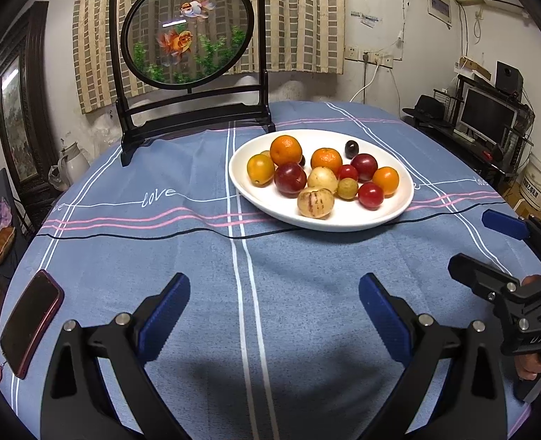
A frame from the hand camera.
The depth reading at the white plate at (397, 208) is 214 mm.
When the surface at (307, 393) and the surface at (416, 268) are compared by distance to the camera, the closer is the surface at (307, 393).
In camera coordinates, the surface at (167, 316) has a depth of 82 mm.
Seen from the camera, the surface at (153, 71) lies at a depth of 340 mm.
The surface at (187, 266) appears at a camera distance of 197 mm.
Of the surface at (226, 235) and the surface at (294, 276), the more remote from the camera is the surface at (226, 235).
